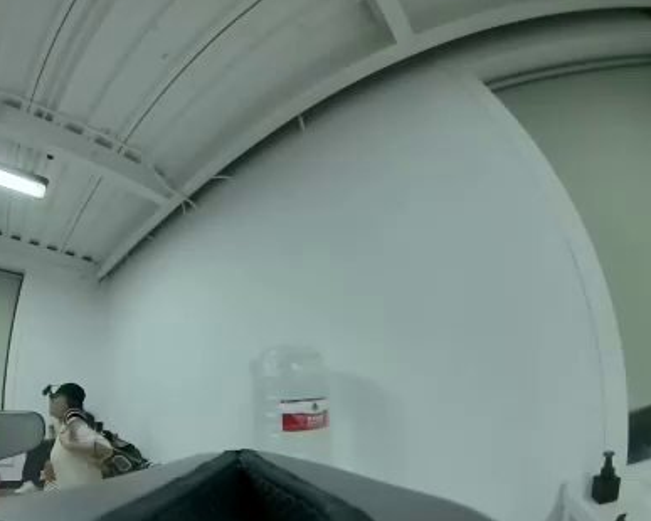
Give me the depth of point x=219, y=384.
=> 3.8 ft
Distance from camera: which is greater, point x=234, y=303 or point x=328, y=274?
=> point x=234, y=303
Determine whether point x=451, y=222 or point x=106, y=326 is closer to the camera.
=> point x=451, y=222
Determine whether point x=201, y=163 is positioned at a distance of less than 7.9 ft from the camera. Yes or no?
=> yes
